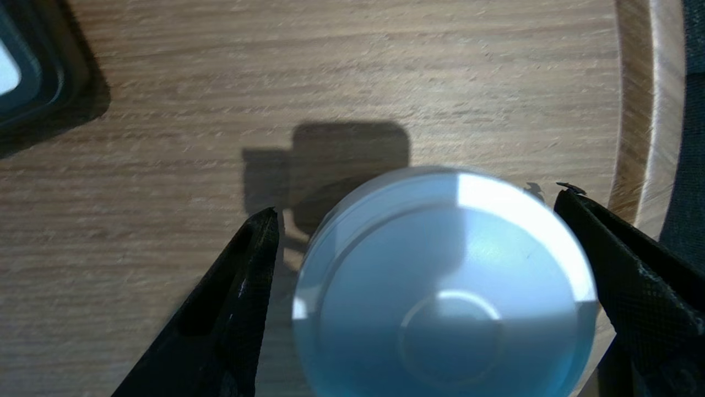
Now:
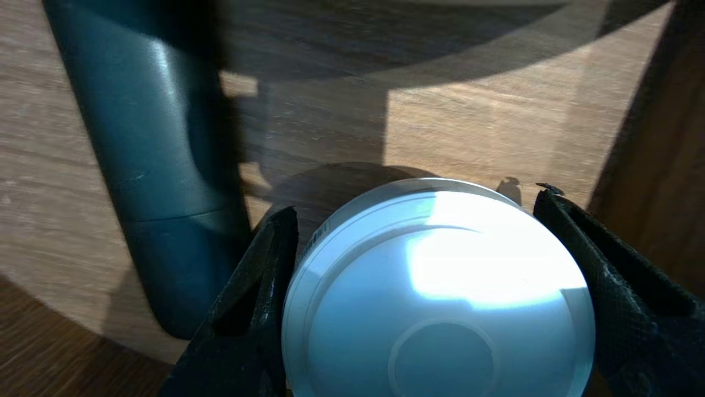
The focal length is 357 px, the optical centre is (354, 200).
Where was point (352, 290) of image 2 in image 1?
moved
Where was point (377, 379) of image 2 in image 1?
moved
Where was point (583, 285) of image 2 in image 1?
on the gripper
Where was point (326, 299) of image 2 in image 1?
moved
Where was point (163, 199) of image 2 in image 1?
out of view
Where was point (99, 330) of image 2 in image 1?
out of view
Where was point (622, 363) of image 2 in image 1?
on the gripper
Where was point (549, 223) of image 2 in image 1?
on the gripper
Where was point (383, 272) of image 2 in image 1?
moved
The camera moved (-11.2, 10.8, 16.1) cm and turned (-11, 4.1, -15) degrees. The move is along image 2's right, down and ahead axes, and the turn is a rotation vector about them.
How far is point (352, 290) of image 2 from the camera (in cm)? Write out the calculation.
Same point in image 1: it moved, so can't triangulate
Depth by eye ≈ 6.9 cm
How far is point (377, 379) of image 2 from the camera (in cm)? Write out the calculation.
Same point in image 1: it moved, so can't triangulate
Depth by eye ≈ 7.2 cm
